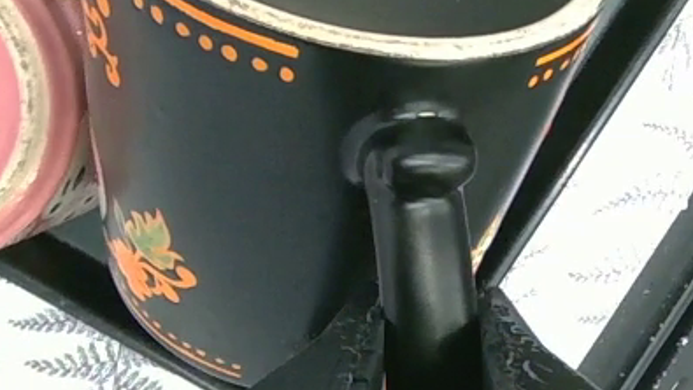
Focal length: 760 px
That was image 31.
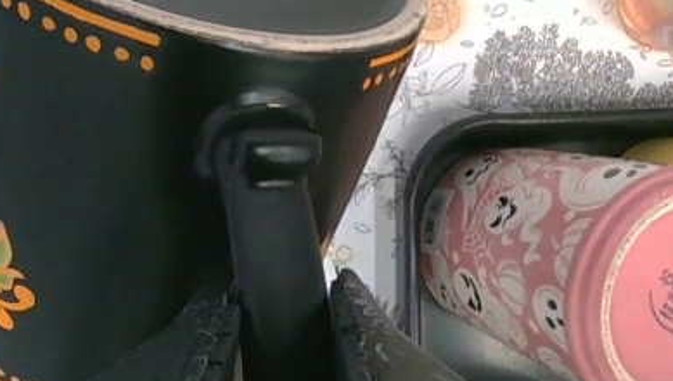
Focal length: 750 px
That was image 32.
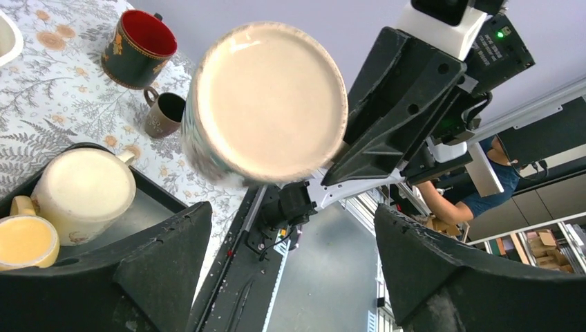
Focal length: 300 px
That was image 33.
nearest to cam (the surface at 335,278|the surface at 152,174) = The surface at 152,174
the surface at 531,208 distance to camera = 338.5 centimetres
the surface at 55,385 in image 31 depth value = 31.7 centimetres
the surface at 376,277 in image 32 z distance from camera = 34.2 centimetres
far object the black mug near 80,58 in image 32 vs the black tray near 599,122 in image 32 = The black tray
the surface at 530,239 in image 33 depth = 330.5 centimetres
